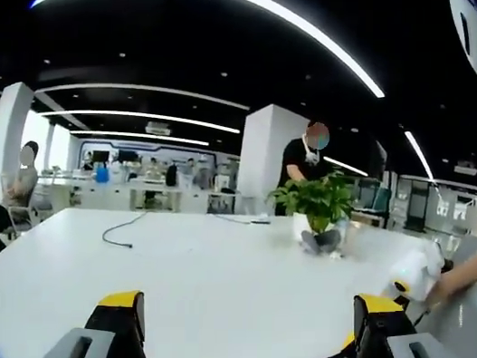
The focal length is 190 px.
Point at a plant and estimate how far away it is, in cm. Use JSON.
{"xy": [324, 199], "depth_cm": 69.9}
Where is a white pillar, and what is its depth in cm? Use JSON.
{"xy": [271, 127], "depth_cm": 295.2}
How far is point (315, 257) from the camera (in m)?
0.637
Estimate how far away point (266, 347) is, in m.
0.227
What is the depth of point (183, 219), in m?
0.936
